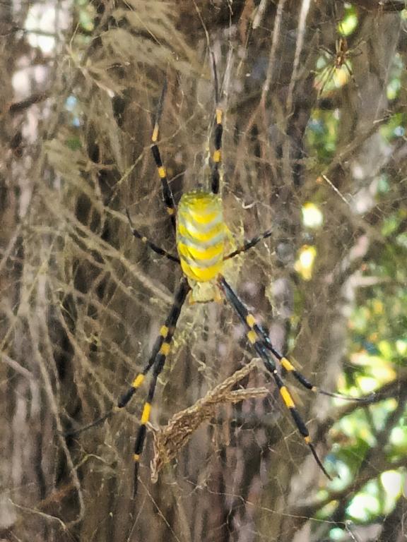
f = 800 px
[INFO] the small spider at pixel (335, 67) distance from viewpoint: 16.7 cm
[INFO] the debris in web at pixel (199, 416) end-to-end length: 3.1 cm
[INFO] the small spider at pixel (335, 67) width estimate: 0.9 cm
[INFO] the yellow and black spider at pixel (205, 287) maximum length: 8.6 cm
[INFO] depth at the debris in web at pixel (199, 416): 17.0 cm
[INFO] the yellow and black spider at pixel (205, 287) distance from viewpoint: 16.5 cm
